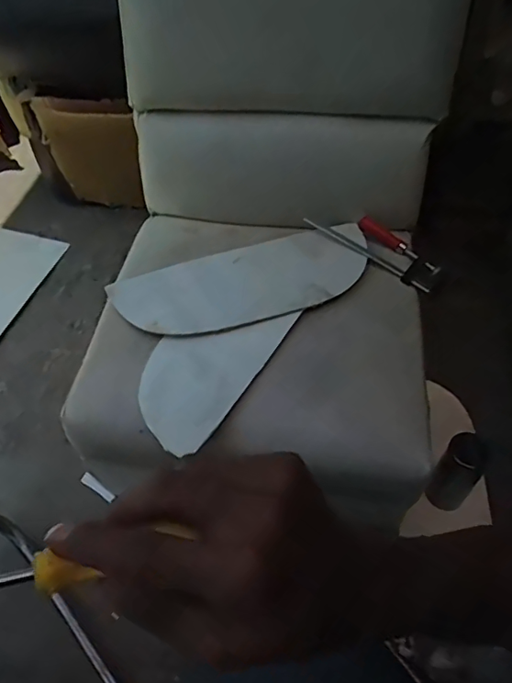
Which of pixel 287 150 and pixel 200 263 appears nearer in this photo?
pixel 200 263

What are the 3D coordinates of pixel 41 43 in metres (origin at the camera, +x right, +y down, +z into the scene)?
(-0.437, -0.608, 1.058)

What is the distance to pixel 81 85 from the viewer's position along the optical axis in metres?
1.122

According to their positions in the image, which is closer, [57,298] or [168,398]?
[168,398]

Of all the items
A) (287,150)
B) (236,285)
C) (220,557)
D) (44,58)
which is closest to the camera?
(220,557)

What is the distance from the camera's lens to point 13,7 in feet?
3.278

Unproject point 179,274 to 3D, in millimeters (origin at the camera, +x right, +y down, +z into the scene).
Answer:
(-119, -104, 803)

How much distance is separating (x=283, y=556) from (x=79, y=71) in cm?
116.5

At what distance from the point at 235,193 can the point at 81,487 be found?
0.607 meters

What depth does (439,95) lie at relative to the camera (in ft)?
2.657

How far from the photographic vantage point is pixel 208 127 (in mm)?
905

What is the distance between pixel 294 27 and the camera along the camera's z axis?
0.833 meters

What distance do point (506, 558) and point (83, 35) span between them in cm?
115.2

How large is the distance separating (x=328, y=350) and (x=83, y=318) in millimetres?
651

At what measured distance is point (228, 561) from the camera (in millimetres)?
217

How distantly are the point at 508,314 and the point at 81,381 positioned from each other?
2.683 feet

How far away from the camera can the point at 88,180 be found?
129.0cm

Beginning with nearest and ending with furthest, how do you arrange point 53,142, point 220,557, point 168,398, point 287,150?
point 220,557 < point 168,398 < point 287,150 < point 53,142

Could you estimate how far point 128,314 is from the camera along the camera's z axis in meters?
0.776

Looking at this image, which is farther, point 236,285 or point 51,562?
point 236,285

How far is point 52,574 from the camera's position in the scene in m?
0.227

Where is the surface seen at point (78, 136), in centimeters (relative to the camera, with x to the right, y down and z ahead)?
(-39.8, -46.0, 116.1)

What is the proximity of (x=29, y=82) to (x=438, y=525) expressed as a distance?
3.958ft
